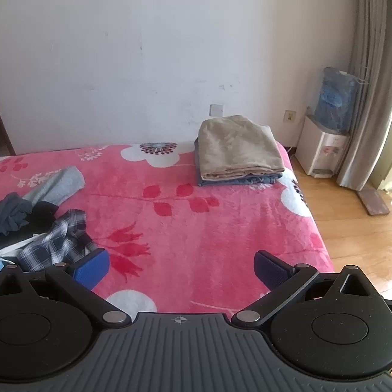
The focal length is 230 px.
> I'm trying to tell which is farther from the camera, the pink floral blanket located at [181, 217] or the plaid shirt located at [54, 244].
the pink floral blanket
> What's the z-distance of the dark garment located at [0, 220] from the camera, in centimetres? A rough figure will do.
31 centimetres
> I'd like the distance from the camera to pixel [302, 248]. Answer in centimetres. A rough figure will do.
43 centimetres
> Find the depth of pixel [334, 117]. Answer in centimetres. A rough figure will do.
112 centimetres
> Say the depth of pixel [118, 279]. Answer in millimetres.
380 millimetres
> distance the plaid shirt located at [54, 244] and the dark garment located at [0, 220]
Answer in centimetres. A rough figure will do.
13 centimetres
